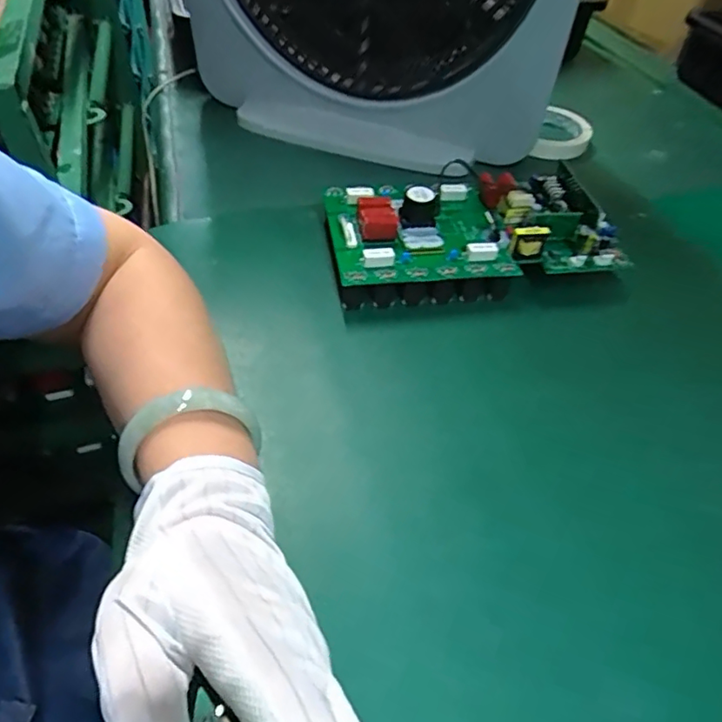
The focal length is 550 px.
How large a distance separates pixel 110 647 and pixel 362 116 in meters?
0.525

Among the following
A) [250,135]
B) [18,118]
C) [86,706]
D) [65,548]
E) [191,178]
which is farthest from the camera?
[250,135]

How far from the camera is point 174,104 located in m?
0.618

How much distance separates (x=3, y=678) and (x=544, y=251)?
1.474ft

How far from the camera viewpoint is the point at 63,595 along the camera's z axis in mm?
376

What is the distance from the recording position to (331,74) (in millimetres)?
565

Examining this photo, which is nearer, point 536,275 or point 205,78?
point 536,275

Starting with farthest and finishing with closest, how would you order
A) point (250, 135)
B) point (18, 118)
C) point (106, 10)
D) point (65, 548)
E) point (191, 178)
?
1. point (106, 10)
2. point (250, 135)
3. point (191, 178)
4. point (65, 548)
5. point (18, 118)

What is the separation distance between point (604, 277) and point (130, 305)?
0.349 meters

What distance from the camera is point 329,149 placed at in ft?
1.901

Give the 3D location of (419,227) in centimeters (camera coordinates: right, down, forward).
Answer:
(4.5, -10.3, 42.8)

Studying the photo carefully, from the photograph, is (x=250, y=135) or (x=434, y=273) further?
(x=250, y=135)

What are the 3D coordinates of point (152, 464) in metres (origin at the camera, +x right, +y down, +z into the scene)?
(-0.099, 0.049, 0.265)

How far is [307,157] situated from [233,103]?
106 mm

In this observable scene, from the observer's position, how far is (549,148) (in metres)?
0.596

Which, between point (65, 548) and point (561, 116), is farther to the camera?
point (561, 116)

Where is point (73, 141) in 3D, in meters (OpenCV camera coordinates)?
(-0.283, -0.217, 0.546)

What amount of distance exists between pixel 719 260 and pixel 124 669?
21.03 inches

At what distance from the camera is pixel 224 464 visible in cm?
25.8

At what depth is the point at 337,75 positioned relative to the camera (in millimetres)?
561

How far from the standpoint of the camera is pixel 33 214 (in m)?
0.281

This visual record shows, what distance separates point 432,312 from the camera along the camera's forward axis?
16.87 inches

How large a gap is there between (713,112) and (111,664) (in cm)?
84.4
